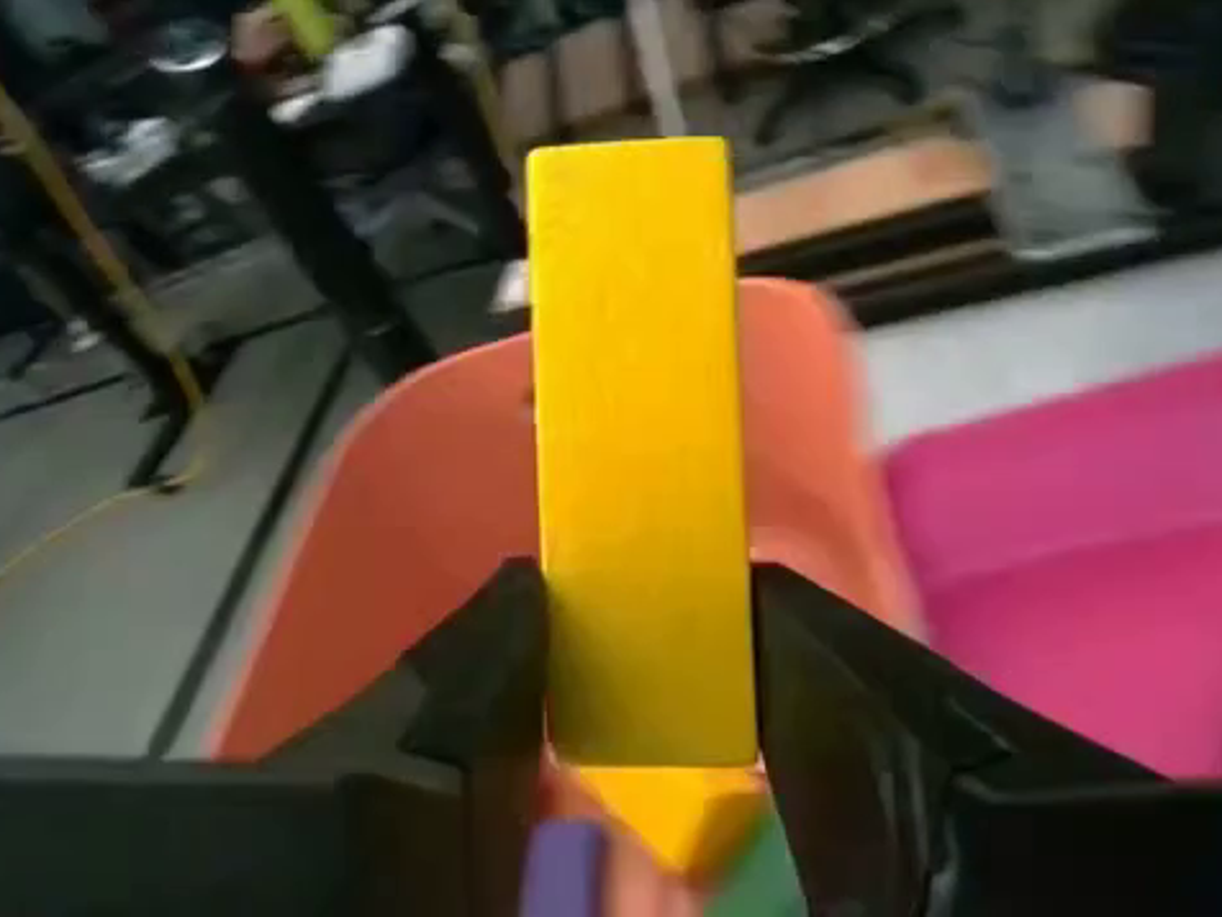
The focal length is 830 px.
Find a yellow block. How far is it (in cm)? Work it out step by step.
Pixel: (645, 553)
Edge pixels: (626, 141), (654, 764)
Span in pixels = sqrt((654 - 626)^2 + (764 - 141)^2) = 624 px
Real span ≈ 7.6 cm
Depth = focal length * real span / span in pixels = 830 * 7.6 / 624 = 10.1 cm
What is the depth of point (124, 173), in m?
1.92
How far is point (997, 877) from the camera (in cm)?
5.2
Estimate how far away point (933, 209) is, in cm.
43.9
